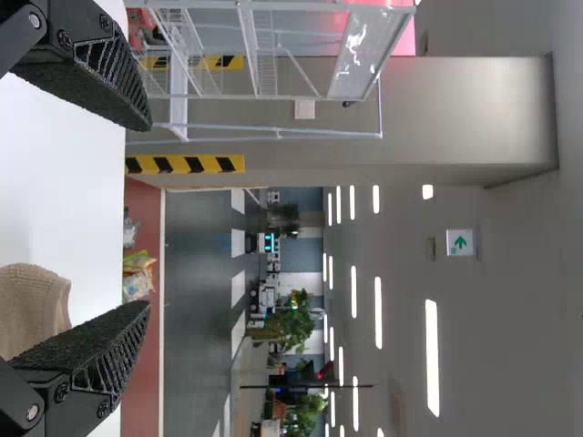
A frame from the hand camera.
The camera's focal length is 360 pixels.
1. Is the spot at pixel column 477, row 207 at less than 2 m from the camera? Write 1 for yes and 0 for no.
0
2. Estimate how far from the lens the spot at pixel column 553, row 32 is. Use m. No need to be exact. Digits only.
2.2
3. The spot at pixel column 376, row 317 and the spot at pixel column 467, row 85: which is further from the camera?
spot at pixel column 376, row 317
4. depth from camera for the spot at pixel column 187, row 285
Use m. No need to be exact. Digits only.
3.7
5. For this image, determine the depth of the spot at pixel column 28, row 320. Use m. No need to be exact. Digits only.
0.3
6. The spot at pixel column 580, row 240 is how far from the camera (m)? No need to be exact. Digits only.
2.0
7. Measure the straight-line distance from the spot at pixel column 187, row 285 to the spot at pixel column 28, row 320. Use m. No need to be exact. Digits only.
3.6
